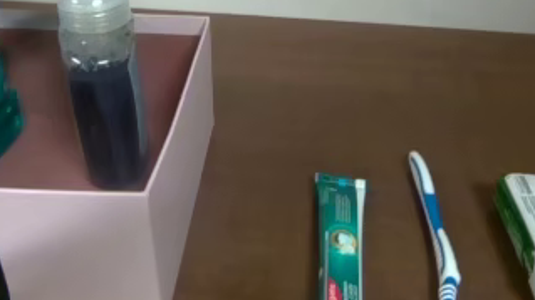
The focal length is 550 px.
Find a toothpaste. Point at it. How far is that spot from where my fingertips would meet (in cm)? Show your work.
Where the fingertips would meet: pixel (265, 276), depth ≈ 9.5 cm
Toothpaste: pixel (341, 190), depth ≈ 35.3 cm
Ahead = object depth - fingertip depth = 35.3 - 9.5 = 25.8 cm
Right of the fingertips ≈ 4.8 cm
Down from the fingertips ≈ 3.9 cm
Distance = √(ahead² + right² + down²) = √(25.8² + 4.8² + 3.9²) = 26.5 cm
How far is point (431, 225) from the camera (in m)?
0.333
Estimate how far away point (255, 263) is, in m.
0.316
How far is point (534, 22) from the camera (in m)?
0.604
